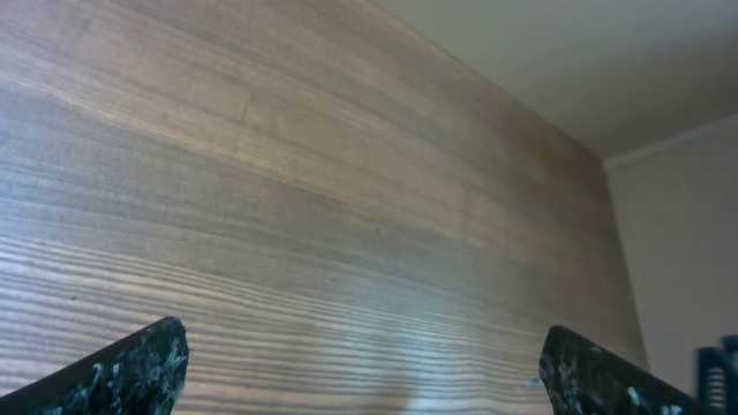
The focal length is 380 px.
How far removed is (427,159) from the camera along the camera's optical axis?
1.943 ft

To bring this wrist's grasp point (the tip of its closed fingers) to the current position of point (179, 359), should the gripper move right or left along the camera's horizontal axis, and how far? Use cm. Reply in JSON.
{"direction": "left", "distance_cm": 4.6}

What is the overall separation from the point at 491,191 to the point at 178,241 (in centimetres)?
51.2

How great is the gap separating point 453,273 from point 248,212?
0.31 metres

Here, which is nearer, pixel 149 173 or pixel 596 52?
pixel 149 173

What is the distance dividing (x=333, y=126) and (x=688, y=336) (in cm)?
84.9

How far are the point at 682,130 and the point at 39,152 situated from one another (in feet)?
3.85

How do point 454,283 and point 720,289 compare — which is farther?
point 720,289

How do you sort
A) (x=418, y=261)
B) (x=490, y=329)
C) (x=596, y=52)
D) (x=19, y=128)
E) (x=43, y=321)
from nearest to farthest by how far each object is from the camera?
(x=43, y=321) → (x=19, y=128) → (x=418, y=261) → (x=490, y=329) → (x=596, y=52)

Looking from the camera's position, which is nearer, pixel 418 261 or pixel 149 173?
pixel 149 173

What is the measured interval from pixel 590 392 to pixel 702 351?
0.32 metres

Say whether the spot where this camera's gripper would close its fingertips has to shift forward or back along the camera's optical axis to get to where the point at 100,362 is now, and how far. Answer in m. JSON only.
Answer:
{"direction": "back", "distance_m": 0.028}

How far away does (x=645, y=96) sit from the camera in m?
0.79

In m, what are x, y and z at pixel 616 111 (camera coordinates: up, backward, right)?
(0.221, -0.839, 0.559)

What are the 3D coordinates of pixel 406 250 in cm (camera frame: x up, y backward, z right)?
(-5.7, -51.0, 5.0)

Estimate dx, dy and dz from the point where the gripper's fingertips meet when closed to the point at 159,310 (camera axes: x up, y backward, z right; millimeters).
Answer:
(-56, -230, -183)

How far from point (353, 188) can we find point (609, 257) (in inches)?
27.65

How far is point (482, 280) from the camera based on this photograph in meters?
0.58

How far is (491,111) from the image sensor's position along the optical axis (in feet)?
2.46

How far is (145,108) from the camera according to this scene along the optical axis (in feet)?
1.21

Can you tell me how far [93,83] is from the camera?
348 mm

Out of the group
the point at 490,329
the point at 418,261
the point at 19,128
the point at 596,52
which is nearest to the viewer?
the point at 19,128

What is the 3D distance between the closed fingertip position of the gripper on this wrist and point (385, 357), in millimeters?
376

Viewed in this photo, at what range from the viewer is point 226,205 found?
0.39 meters

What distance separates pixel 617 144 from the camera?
3.100 feet

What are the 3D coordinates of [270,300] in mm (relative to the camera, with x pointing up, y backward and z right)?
(-94, -384, -102)

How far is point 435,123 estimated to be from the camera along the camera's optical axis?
2.072ft
